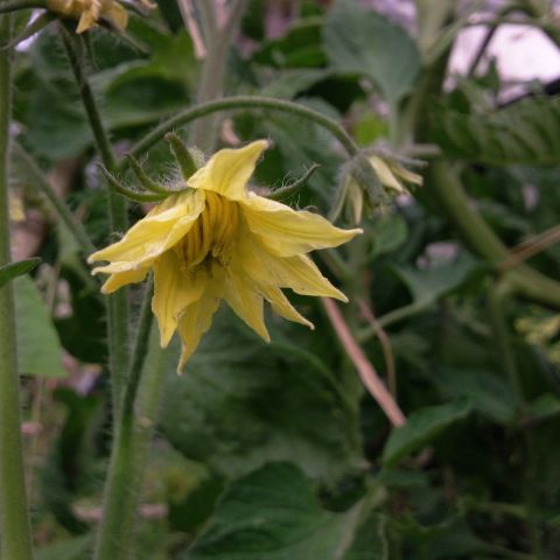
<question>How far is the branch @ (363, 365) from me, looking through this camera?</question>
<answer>about 9.3 inches</answer>
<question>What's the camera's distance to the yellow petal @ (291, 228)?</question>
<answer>about 5.7 inches</answer>
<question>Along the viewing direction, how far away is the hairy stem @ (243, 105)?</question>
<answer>about 6.6 inches</answer>
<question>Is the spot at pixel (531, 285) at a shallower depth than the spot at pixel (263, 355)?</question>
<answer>no</answer>
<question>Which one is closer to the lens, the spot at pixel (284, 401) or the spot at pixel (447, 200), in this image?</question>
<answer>the spot at pixel (284, 401)</answer>
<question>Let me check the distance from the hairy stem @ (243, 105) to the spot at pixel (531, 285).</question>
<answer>about 5.2 inches</answer>
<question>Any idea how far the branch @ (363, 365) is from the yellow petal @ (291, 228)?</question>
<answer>about 3.7 inches</answer>
